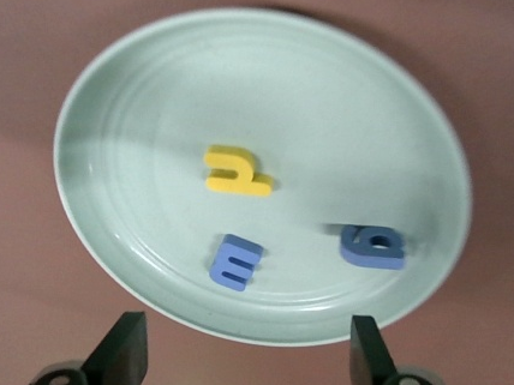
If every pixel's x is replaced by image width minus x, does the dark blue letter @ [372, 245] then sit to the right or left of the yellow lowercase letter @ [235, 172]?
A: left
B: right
A

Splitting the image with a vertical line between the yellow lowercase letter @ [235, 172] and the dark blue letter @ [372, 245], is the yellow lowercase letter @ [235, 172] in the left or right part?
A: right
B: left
B

